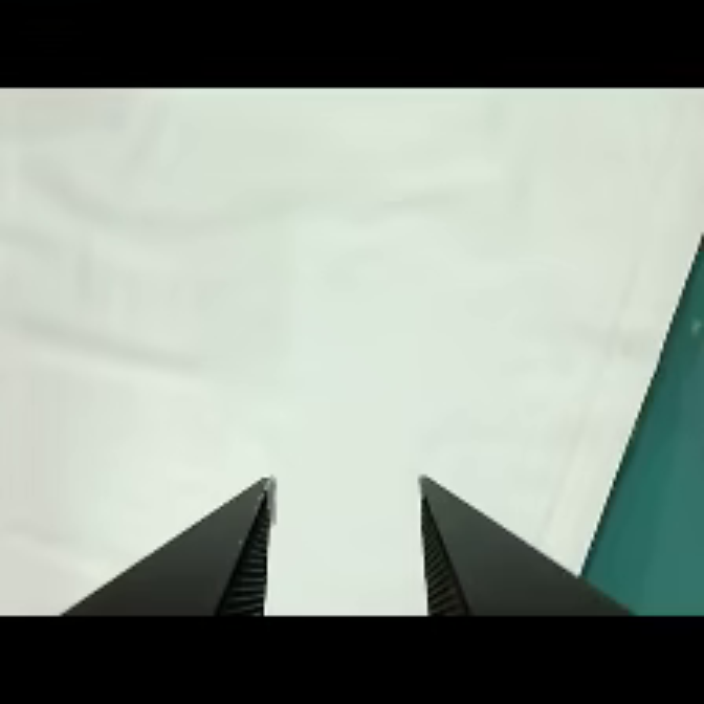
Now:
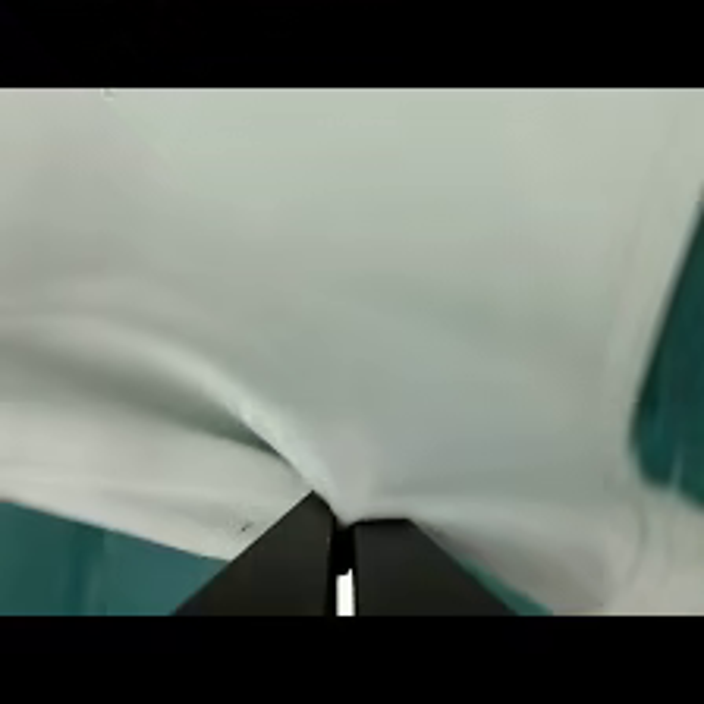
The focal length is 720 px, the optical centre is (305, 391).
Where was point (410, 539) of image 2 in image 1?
on the gripper
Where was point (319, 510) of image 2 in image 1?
on the gripper
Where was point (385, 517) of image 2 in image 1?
on the gripper
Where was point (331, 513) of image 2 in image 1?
on the gripper
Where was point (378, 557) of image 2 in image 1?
on the gripper
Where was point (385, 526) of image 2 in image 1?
on the gripper
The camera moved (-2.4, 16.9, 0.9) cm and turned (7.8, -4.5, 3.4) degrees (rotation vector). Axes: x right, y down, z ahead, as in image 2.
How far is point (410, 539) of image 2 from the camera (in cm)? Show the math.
Same point in image 1: it moves with the camera, so can't triangulate
Depth ≈ 13.0 cm
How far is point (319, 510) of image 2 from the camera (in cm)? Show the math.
Same point in image 1: it moves with the camera, so can't triangulate
Depth ≈ 14.5 cm
